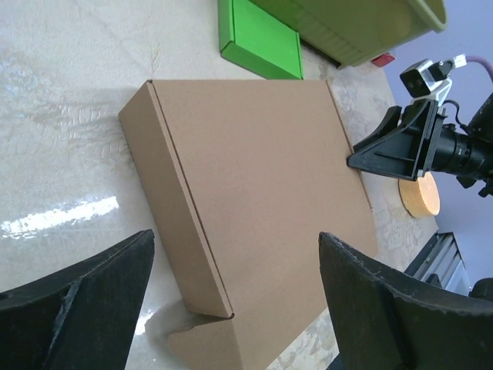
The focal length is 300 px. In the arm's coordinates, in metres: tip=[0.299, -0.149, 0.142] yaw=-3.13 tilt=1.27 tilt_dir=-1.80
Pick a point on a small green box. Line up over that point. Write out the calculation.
Small green box: at (256, 42)
Where the gripper would land: (139, 259)
Error right in the picture ≈ 0.100 m
Error up in the picture ≈ 0.269 m
Picture right, in the arm's axes = (cos(yaw), sin(yaw)) = (cos(-3.13), sin(-3.13)) = (-1.000, -0.012)
Picture up, in the arm's axes = (-sin(yaw), cos(yaw)) = (0.012, -1.000)
Move = error right * picture right + error up * picture up = 0.100 * (-1.000, -0.012) + 0.269 * (0.012, -1.000) = (-0.097, -0.270) m
Goal = tip + move = (0.299, -0.149) + (-0.097, -0.270) = (0.202, -0.419) m
Length of the move = sqrt((-0.097)^2 + (-0.270)^2) = 0.287 m
Lined up before moving (within 0.02 m)? 0.287 >= 0.02, so no
